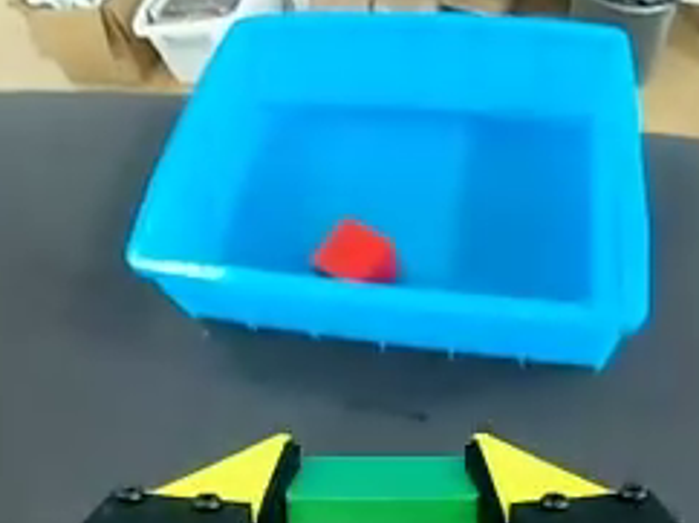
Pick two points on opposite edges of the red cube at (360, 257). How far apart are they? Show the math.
Physical size ≈ 3.7 cm
Edges: (325, 240), (395, 275)
Apparent size = sqrt((395 - 325)^2 + (275 - 240)^2) = 78 px
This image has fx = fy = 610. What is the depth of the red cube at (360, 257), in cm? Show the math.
Depth = focal length * physical size / apparent size = 610 * 3.7 / 78 = 28.9 cm
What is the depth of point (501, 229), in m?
0.319
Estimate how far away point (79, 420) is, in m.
0.284
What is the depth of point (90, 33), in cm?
134.3
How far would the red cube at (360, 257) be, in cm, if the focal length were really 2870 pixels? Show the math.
Depth = focal length * physical size / apparent size = 2870 * 3.7 / 78 = 136.1 cm
